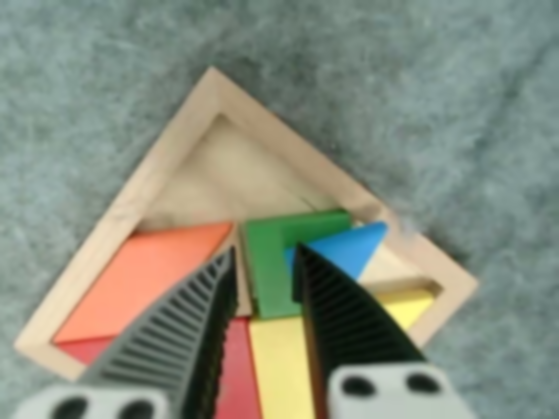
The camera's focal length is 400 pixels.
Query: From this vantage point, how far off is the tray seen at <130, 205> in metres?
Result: 0.130 m
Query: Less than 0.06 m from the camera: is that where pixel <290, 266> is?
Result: No
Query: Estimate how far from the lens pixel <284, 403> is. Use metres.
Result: 0.148 m
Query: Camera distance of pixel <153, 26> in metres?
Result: 0.123 m
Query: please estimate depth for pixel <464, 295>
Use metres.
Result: 0.143 m
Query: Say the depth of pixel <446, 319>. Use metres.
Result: 0.155 m
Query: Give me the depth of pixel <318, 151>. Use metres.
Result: 0.130 m
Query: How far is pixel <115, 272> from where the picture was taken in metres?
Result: 0.133 m
